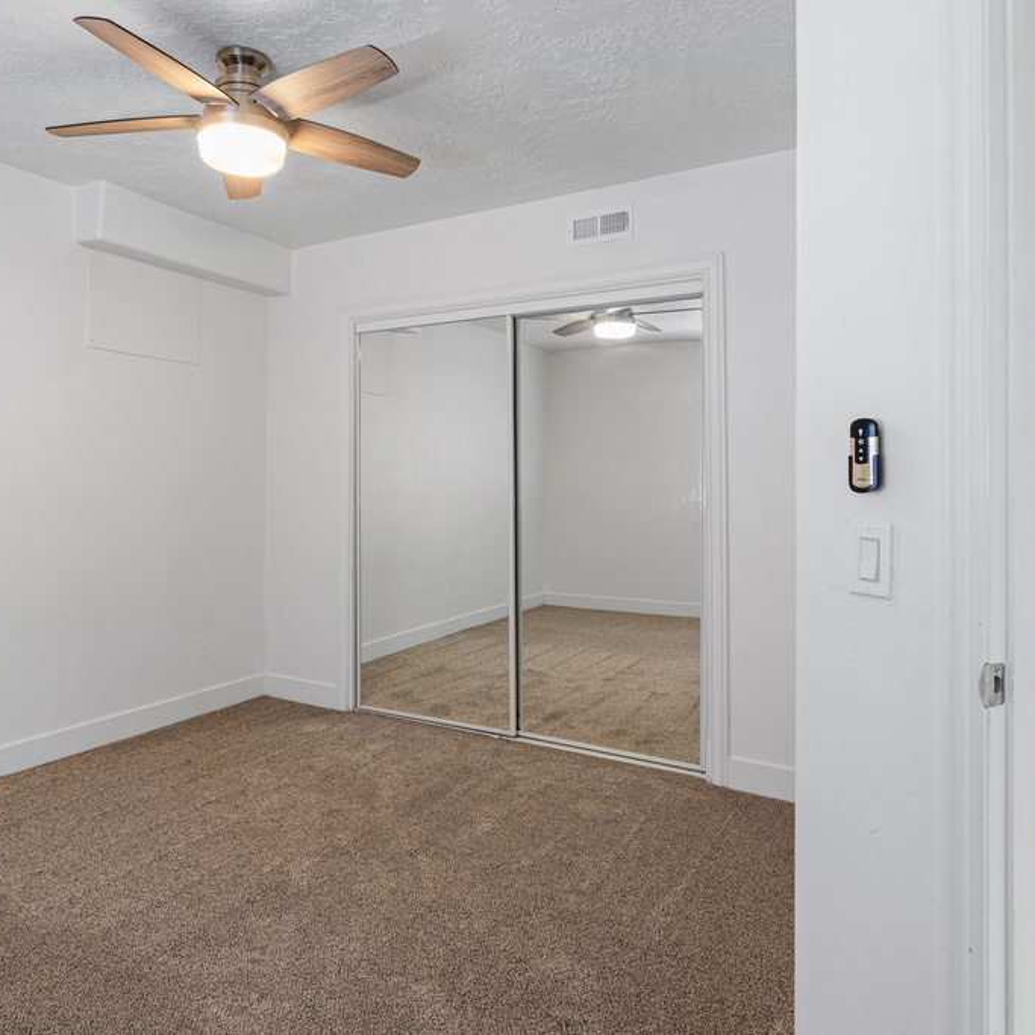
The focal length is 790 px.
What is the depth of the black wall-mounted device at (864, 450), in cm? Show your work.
Opposite edges: (864, 418), (864, 492)
Real size ~ 11.1 cm
Apparent size = 492 - 418 = 74 px
Depth = focal length * real size / apparent size = 790 * 11.1 / 74 = 118.5 cm
